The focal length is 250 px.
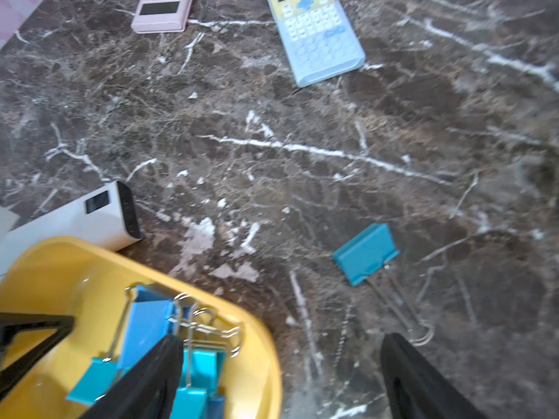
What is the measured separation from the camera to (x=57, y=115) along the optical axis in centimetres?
34.0

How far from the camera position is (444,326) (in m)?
0.21

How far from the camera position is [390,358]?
3.50 inches

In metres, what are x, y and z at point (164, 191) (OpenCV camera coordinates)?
(-0.133, -0.020, 0.283)

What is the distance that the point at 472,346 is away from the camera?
20.2 cm

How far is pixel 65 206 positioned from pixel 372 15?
418 mm

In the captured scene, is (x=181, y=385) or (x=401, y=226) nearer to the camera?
(x=181, y=385)

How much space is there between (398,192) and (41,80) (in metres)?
0.52

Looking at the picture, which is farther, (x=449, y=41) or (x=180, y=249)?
(x=449, y=41)

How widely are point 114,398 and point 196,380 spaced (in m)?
0.17

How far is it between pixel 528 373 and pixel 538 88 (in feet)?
0.84

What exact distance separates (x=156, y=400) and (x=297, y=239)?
178 mm

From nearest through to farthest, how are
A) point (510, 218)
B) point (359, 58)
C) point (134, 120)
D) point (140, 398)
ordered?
point (140, 398) → point (510, 218) → point (359, 58) → point (134, 120)

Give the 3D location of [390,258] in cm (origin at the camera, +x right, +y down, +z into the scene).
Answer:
(10.0, 4.2, 22.2)

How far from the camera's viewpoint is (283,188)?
0.26 meters

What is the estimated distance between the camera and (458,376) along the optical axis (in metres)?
0.20

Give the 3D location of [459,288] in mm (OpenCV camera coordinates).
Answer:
(157, 64, 215)

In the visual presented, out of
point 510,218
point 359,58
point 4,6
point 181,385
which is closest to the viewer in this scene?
point 181,385

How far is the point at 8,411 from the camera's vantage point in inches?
8.46

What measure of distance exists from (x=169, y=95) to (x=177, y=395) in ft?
1.02

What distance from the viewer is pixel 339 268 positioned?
0.23 meters

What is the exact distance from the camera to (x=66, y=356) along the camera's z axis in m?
0.24

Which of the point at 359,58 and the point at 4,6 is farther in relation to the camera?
the point at 4,6
